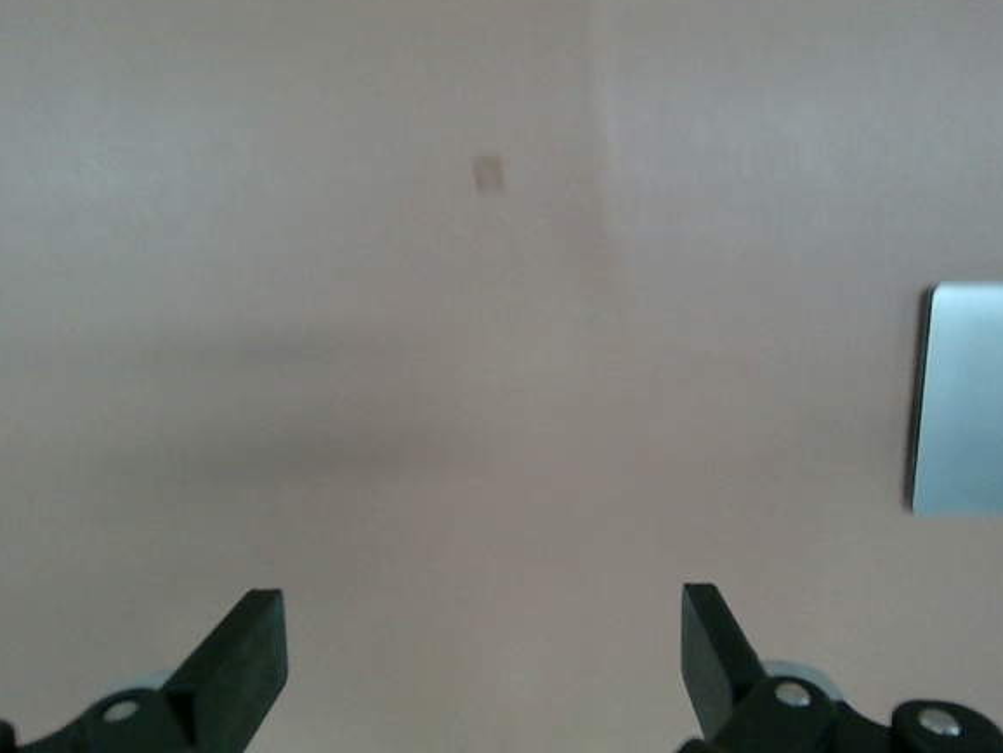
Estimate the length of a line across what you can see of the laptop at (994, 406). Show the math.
True size ≈ 21.5 cm
Edge pixels: (994, 283), (994, 514)
Size in pixels = 514 − 283 = 231 px
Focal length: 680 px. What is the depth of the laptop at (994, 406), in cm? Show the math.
Depth = focal length × true size ÷ size in pixels = 680 × 21.5 ÷ 231 = 63.3 cm
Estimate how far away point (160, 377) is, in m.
0.59
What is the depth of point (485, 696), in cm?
65.4
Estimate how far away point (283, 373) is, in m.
0.59
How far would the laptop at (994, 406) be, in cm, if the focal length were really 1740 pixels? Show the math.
Depth = focal length × true size ÷ size in pixels = 1740 × 21.5 ÷ 231 = 161.9 cm
